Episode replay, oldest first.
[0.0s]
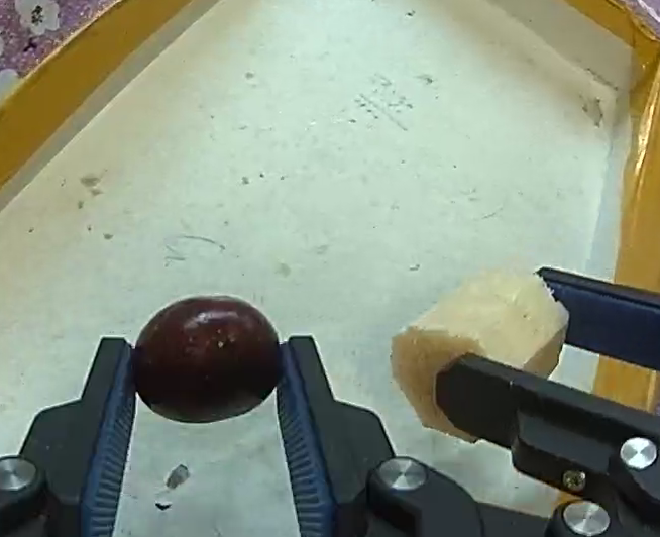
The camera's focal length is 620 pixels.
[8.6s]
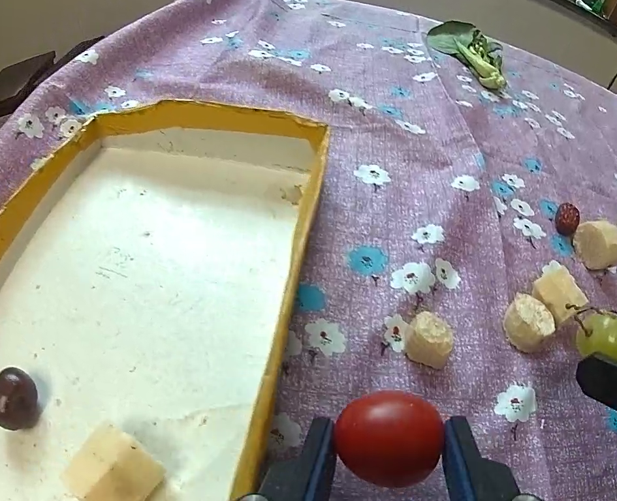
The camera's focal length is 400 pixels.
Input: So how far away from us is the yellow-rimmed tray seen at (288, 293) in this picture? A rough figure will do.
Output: 154 millimeters
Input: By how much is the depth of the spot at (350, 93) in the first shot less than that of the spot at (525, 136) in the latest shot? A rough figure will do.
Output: 142 millimeters
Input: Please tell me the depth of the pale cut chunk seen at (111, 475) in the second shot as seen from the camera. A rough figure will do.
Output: 117 millimeters
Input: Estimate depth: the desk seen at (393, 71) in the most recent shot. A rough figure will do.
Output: 422 millimeters
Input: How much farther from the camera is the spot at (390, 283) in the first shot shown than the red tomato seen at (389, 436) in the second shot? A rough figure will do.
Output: 103 millimeters
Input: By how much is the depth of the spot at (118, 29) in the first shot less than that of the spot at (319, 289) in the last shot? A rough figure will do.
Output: 46 millimeters
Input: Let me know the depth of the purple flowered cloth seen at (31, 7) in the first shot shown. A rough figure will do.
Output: 180 millimeters
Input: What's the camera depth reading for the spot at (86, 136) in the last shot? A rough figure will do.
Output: 260 millimeters
